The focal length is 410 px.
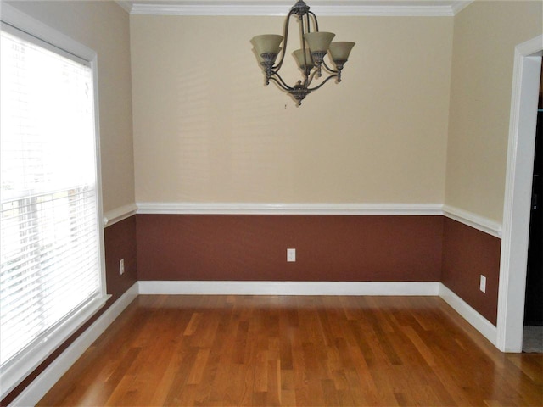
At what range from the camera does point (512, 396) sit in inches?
93.0

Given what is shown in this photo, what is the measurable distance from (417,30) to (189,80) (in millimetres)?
2116

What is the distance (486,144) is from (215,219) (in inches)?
94.0

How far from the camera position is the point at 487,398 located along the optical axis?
234cm

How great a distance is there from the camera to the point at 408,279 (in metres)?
3.98

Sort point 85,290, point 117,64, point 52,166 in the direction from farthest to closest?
point 117,64
point 85,290
point 52,166

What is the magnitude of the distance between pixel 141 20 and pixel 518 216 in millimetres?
3459

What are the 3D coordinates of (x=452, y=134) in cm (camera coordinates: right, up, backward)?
(163, 62, -371)

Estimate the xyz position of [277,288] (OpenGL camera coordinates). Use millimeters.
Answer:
(62, -826, -3982)

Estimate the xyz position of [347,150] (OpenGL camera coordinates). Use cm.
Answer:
(71, 49, -382)

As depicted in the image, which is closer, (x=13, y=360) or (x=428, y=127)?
(x=13, y=360)

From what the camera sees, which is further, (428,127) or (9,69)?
(428,127)

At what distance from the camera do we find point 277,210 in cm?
389

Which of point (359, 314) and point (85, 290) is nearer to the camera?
point (85, 290)

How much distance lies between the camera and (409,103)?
378 cm

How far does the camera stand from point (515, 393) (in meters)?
2.39

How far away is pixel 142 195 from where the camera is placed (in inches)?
153

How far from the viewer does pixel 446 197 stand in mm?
3824

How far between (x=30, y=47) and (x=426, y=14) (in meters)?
3.17

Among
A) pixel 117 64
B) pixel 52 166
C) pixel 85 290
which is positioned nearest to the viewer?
pixel 52 166

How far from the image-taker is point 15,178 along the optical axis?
6.81ft

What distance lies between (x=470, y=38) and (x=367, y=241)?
76.7 inches

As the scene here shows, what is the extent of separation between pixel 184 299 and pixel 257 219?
3.35 feet
